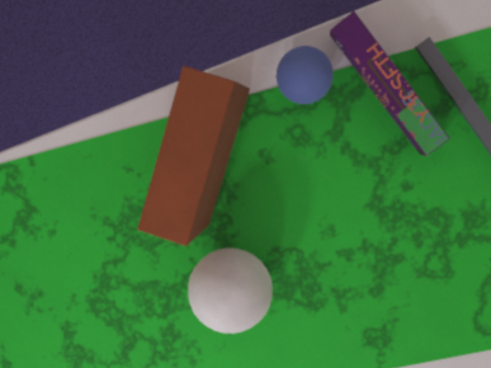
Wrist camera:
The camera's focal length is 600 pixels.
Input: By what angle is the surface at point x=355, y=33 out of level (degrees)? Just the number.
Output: 0
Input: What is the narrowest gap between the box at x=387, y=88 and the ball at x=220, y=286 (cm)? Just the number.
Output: 14.7
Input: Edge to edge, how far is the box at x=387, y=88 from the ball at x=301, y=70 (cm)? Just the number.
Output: 1.3
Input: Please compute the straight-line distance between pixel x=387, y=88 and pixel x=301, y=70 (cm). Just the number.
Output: 6.5
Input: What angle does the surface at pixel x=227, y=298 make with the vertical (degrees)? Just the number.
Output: 83
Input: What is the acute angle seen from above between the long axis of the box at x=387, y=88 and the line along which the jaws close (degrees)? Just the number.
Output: 53
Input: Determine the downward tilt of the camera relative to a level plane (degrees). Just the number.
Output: 81
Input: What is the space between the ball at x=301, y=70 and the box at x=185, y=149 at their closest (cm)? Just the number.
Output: 2.3
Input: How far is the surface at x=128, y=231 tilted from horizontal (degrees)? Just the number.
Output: 0
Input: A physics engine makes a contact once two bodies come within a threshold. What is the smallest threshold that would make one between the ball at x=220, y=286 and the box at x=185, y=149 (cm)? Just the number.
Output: 1.9
